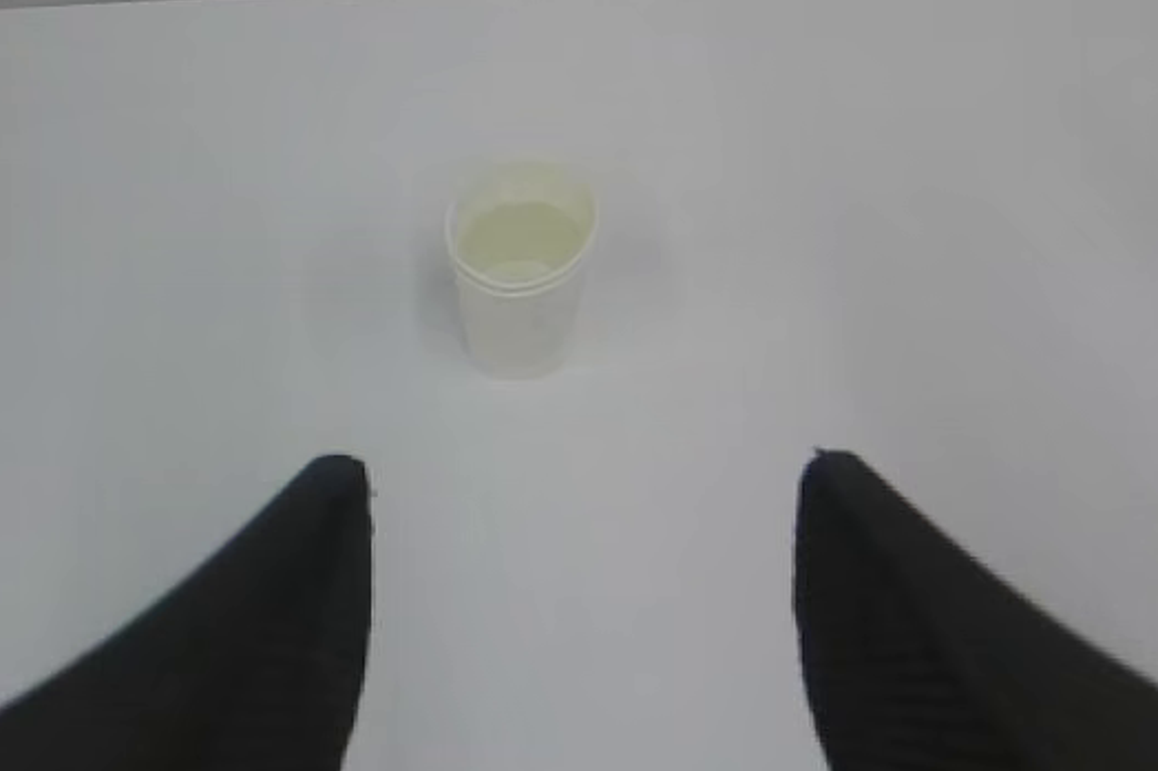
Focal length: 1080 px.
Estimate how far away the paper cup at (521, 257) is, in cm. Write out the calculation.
Actual size ≈ 10.1 cm
Edges: (521, 164), (521, 376)
Apparent size = 376 - 164 = 212 px
Depth = focal length * actual size / apparent size = 1080 * 10.1 / 212 = 51.5 cm
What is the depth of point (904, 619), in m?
0.09
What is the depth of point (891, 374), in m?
0.54
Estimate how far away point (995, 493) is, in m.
0.50
